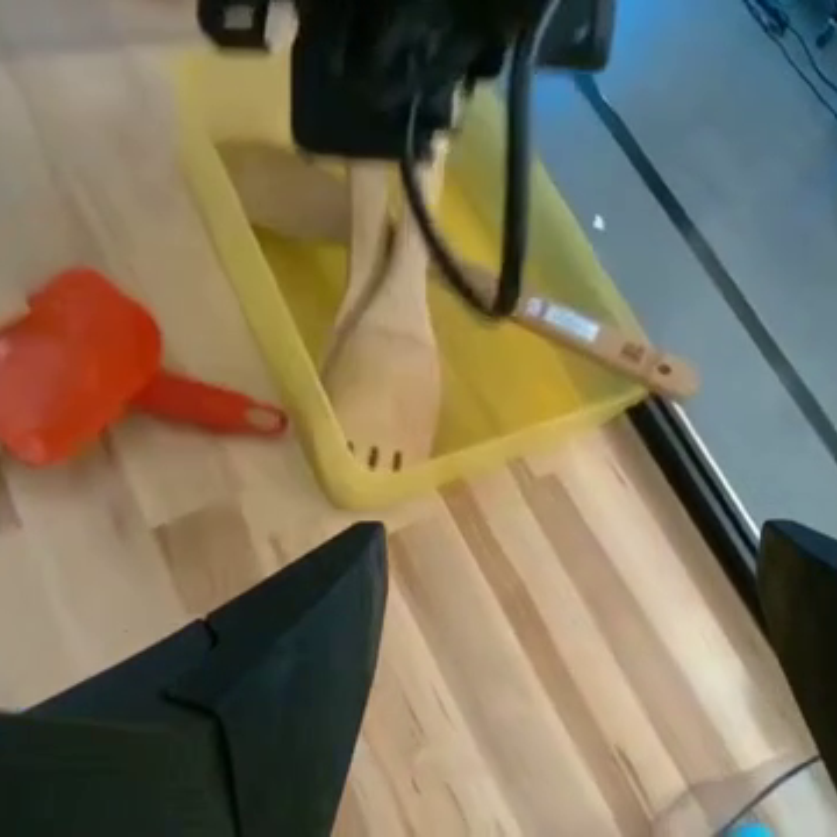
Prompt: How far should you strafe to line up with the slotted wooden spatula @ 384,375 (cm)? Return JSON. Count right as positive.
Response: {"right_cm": -7.6}

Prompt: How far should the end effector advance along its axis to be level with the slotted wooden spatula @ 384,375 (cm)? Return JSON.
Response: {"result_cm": 26.5}

